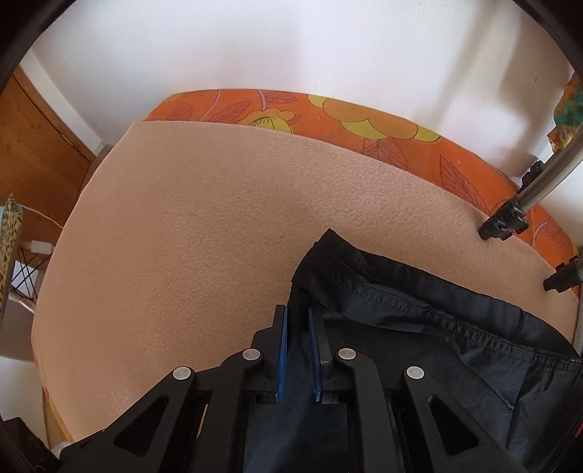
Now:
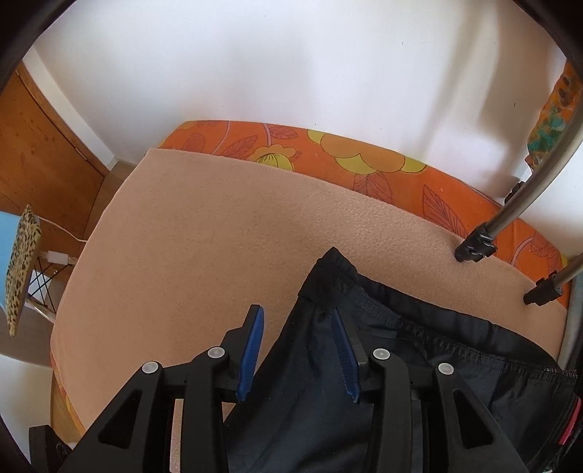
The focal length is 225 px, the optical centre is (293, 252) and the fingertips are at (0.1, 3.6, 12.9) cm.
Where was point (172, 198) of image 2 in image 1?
[152, 169]
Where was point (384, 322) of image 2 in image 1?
[406, 313]
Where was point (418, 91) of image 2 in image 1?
[434, 54]
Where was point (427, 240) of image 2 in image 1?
[450, 214]
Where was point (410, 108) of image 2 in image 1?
[425, 72]
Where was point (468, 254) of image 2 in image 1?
[498, 230]
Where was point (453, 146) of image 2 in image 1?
[470, 117]
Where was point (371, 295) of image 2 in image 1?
[383, 281]
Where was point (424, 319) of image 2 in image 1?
[457, 307]
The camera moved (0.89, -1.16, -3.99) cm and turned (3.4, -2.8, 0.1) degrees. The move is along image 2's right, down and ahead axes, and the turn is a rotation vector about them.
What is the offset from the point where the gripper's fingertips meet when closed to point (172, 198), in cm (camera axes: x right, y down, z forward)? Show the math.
In image 1: (152, 169)
Lens distortion: too large to triangulate
Estimated depth ≈ 27.1 cm
Right of the camera ≈ -16.7 cm
Down from the camera ≈ -7.5 cm
From the fingertips = (right, down, depth) - fingertips = (-16.7, -7.5, 27.1) - (0.1, 3.6, 12.9) = (-16.8, -11.1, 14.2) cm
Between the fingers? no
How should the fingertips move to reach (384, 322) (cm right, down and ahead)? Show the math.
In image 1: (406, 313)
Lens distortion: too large to triangulate
Estimated depth ≈ 15.2 cm
Right of the camera ≈ 6.8 cm
Down from the camera ≈ 5.2 cm
From the fingertips = (right, down, depth) - fingertips = (6.8, 5.2, 15.2) - (0.1, 3.6, 12.9) = (6.7, 1.6, 2.3) cm
Between the fingers? no
